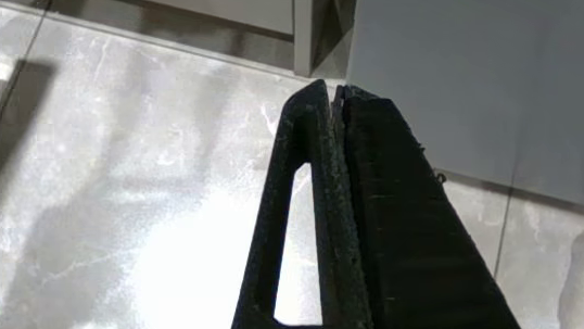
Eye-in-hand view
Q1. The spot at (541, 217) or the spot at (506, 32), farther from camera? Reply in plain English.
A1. It's the spot at (541, 217).

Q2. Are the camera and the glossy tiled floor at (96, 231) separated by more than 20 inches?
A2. yes

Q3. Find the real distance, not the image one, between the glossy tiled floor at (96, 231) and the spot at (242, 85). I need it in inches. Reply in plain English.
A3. They're about 9.7 inches apart.

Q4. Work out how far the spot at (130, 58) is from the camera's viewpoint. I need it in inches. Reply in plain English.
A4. I'd estimate 34.0 inches.

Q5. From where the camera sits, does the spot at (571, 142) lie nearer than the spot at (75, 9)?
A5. yes

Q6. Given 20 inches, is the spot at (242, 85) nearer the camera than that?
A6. no

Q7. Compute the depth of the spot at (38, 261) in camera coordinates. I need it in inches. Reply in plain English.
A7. It's 32.0 inches away.

